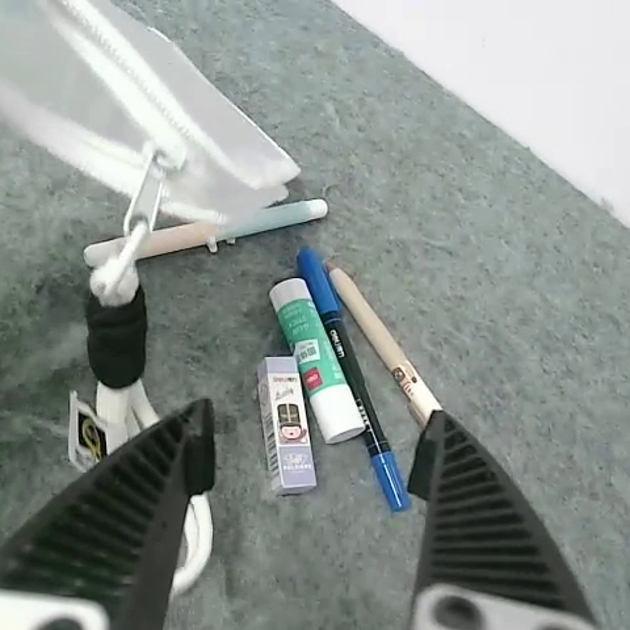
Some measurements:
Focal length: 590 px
Would rotating the camera to the right push the tan pen at (x=421, y=400) further from the centre of view?
Options: no | yes
no

In a swap of the blue pen at (x=311, y=268) and the tan pen at (x=421, y=400), is the blue pen at (x=311, y=268)'s trip across the image toward the left or right?
Options: right | left
right

